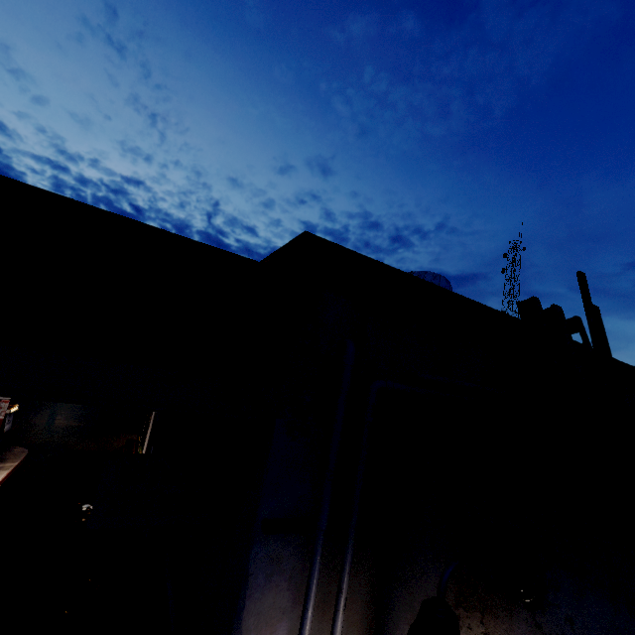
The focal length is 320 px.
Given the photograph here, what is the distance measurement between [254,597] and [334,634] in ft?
1.58

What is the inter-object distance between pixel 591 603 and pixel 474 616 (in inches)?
21.2

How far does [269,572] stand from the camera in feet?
5.35

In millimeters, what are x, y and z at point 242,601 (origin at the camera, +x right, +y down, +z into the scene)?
(-368, 1396, 1560)

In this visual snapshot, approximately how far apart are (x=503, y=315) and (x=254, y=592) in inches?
99.3

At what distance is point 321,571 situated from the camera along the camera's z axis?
5.82ft

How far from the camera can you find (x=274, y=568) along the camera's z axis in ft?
5.40

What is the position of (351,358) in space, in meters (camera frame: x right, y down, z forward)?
(0.19, 0.23, 1.80)

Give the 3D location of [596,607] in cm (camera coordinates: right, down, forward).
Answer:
(99, 103, 113)

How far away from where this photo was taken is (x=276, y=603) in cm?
164

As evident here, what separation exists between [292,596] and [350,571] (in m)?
0.33

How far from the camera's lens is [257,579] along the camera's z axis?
5.25ft

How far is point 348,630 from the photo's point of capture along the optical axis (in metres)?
1.83

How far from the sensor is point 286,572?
1.67 meters

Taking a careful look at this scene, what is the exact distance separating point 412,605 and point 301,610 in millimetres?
609

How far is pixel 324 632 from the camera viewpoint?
1.76 meters

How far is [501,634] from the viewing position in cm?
136
